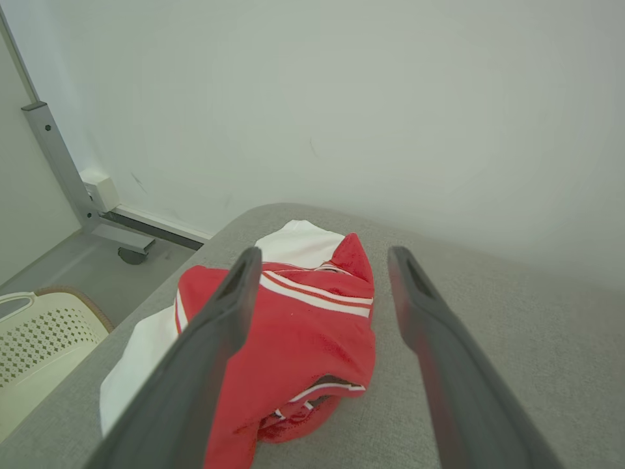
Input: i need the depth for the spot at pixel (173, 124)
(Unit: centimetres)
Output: 61.3 cm.
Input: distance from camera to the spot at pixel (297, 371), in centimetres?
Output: 18.5 cm.
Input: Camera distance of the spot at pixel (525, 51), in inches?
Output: 14.5 in.
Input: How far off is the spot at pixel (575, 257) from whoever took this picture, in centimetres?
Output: 45.6 cm.
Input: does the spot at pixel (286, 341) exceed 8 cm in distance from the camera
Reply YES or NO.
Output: YES.
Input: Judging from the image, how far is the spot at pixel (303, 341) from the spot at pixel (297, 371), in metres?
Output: 0.025 m.
